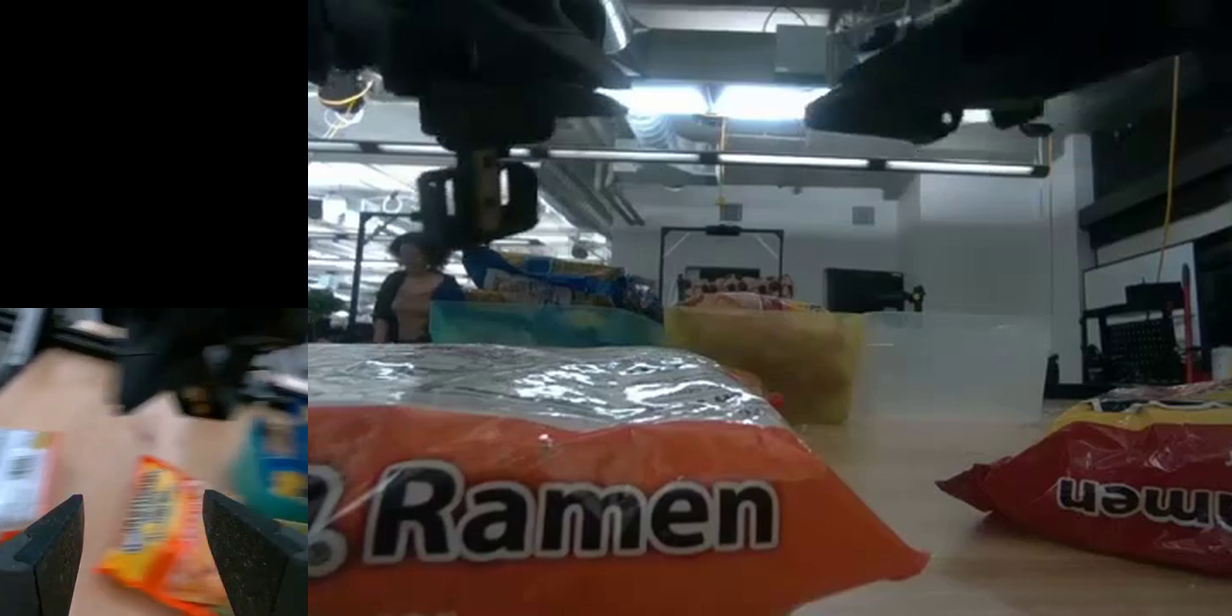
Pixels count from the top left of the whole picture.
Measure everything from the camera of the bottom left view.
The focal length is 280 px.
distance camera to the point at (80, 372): 18in.
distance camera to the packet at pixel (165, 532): 9in.
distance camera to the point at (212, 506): 4in.
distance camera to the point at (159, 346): 7in.
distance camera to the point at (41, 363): 18in.
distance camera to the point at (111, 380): 19in.
